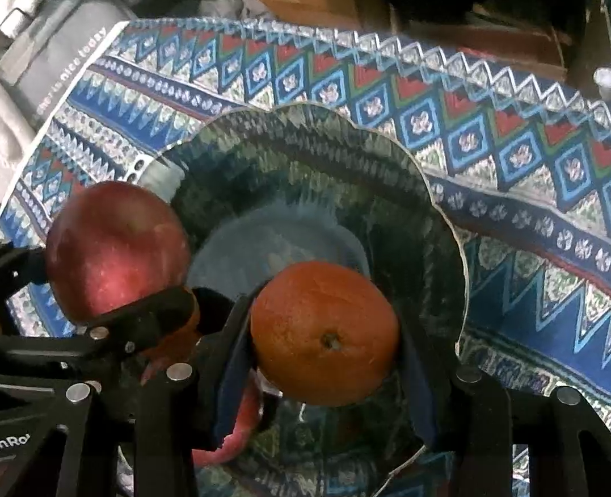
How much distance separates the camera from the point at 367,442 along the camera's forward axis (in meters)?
0.164

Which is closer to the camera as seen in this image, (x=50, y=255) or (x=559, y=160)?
(x=50, y=255)

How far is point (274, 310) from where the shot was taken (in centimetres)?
9.7

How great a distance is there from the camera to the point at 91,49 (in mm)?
388

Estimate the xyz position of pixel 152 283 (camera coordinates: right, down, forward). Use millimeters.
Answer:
(-65, 16, 139)

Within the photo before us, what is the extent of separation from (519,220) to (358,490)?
6.66 inches

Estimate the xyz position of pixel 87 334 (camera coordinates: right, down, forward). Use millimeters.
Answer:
(-74, 30, 99)

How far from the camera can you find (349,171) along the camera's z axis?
22.2 cm

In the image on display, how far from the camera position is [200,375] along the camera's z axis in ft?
0.259

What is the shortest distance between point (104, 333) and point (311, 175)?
16.8 cm

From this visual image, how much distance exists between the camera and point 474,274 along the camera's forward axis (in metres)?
0.168

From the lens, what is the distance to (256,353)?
10.0 centimetres

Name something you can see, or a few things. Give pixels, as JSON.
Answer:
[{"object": "glass plate", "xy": [429, 204]}]

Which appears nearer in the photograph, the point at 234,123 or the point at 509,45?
the point at 234,123

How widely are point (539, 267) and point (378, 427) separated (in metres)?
0.118

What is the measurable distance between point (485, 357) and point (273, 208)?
0.531 ft

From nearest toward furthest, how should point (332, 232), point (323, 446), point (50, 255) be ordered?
1. point (50, 255)
2. point (323, 446)
3. point (332, 232)

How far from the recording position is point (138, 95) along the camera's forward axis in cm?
32.8
